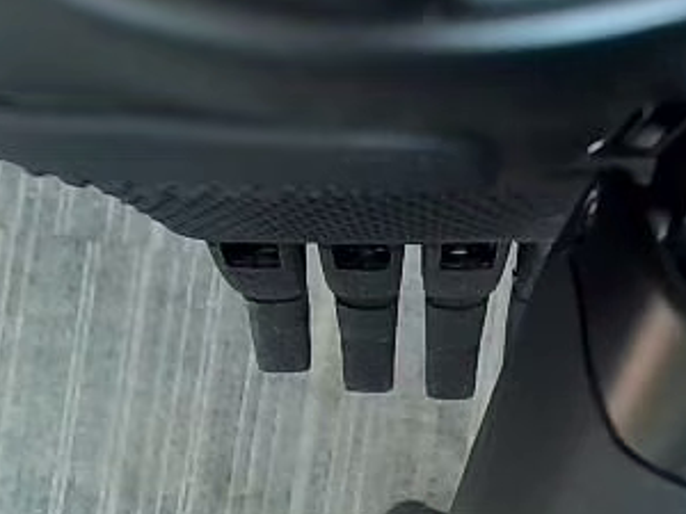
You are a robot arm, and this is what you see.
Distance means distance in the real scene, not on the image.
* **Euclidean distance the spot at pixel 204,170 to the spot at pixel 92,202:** 25.8 inches
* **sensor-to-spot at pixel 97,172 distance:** 2.7 inches
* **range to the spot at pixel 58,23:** 2.1 inches
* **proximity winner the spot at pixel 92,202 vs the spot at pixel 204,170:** the spot at pixel 204,170
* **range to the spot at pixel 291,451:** 25.1 inches
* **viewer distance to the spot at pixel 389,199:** 3.2 inches
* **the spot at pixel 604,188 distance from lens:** 2.4 inches
